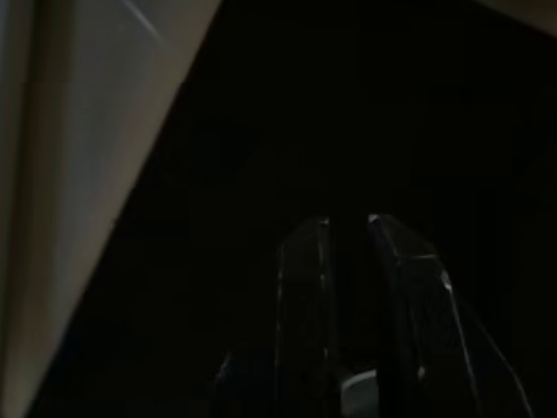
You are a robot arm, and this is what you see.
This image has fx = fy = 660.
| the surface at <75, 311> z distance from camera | 25.0 inches |
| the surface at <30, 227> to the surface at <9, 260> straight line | 1.4 inches |
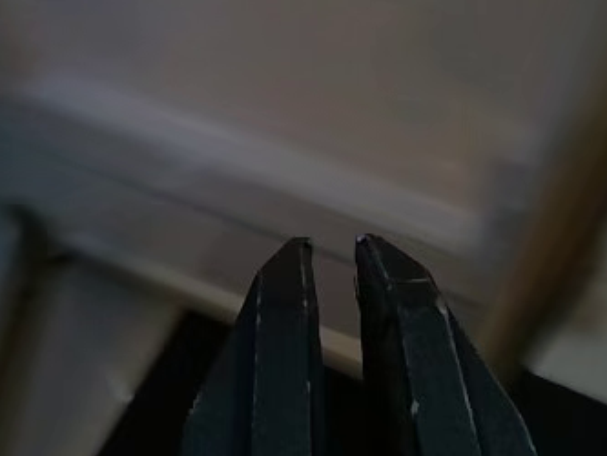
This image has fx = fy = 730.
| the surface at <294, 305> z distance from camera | 3.4 inches |
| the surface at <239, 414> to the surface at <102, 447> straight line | 28.2 inches |
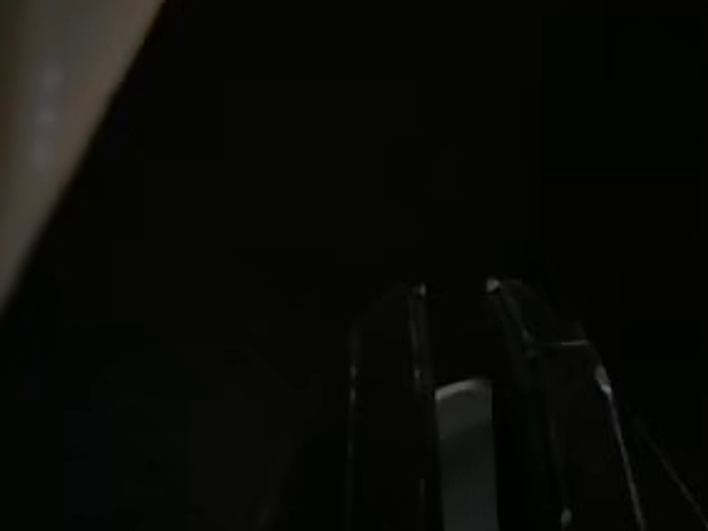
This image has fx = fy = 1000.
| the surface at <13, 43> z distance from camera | 23.5 inches |
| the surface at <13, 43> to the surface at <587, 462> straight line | 23.2 inches |
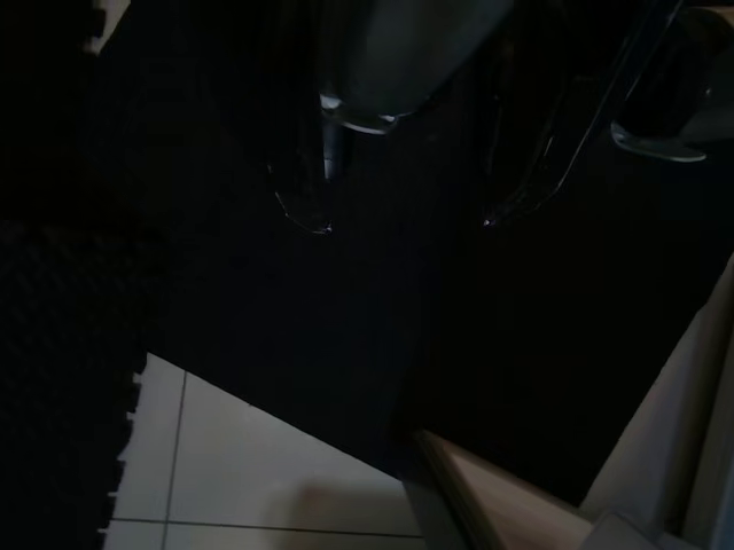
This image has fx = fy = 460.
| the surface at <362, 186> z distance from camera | 25.5 inches |
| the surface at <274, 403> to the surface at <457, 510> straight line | 13.1 inches |
